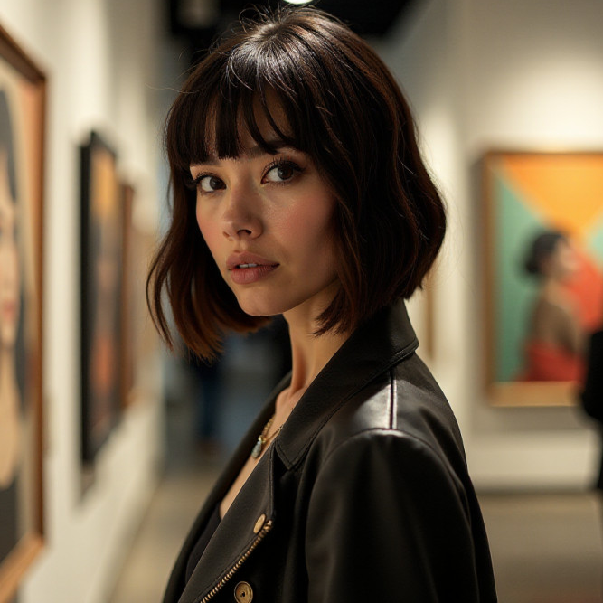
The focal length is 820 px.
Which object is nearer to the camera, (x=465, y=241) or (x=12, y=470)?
(x=12, y=470)

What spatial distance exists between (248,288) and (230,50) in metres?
0.31

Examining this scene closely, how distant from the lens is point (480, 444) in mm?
5874

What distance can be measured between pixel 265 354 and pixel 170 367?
3.25 metres

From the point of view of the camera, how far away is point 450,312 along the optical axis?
22.1 ft

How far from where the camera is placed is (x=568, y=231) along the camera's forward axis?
18.8 feet

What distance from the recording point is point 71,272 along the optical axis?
125 inches

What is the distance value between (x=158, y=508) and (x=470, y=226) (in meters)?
2.97

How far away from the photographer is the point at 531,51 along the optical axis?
19.0 ft

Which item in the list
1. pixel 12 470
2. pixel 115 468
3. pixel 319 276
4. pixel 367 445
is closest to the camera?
pixel 367 445

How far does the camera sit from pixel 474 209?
592 cm

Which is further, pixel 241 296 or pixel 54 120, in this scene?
pixel 54 120

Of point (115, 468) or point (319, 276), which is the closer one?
point (319, 276)

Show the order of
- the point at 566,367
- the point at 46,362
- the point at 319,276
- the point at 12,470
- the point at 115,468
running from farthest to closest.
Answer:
1. the point at 566,367
2. the point at 115,468
3. the point at 46,362
4. the point at 12,470
5. the point at 319,276

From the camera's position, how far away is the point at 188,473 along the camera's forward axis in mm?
6846

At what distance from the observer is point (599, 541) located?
194 inches

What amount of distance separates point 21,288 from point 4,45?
0.60m

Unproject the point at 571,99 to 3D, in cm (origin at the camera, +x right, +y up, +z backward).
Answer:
(190, 141, -579)

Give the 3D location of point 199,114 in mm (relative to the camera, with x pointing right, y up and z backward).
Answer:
(-134, 246, -1082)

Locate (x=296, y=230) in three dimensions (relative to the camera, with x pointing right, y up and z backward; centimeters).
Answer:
(-1, 9, -105)

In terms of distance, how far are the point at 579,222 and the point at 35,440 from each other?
4472 millimetres

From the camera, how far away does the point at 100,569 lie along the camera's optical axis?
3842mm

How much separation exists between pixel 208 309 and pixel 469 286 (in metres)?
4.64
